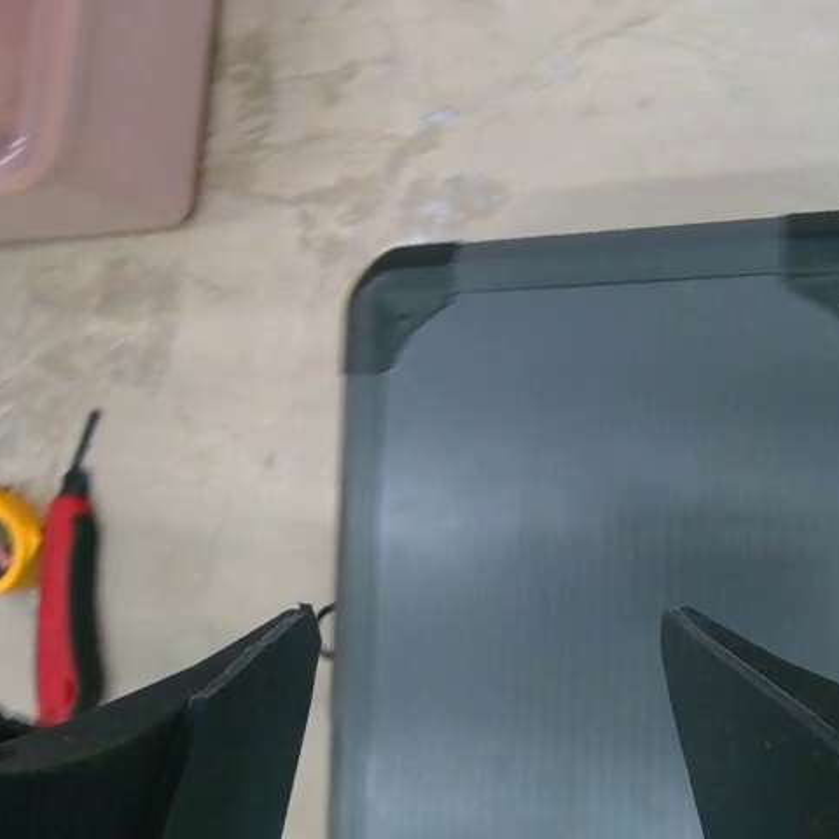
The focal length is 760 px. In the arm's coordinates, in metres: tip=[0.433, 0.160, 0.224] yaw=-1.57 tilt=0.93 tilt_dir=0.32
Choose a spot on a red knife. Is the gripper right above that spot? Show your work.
Red knife: pixel (65, 603)
Where the gripper would land: (623, 578)
Offset right in the picture ≈ -0.359 m
Offset up in the picture ≈ -0.028 m
Picture right, in the arm's axes = (cos(yaw), sin(yaw)) = (cos(-1.57), sin(-1.57)) = (0.001, -1.000)
Picture up, in the arm's axes = (-sin(yaw), cos(yaw)) = (1.000, 0.001)
Move = offset right · picture right + offset up · picture up = -0.359 · (0.001, -1.000) + (-0.028) · (1.000, 0.001) = (-0.028, 0.359) m
New position = tip + move = (0.433, 0.160) + (-0.028, 0.359) = (0.405, 0.519) m
Distance to move = √((-0.028)² + 0.359²) = 0.360 m
Lined up (within 0.02 m)? 0.360 ≥ 0.02, so no
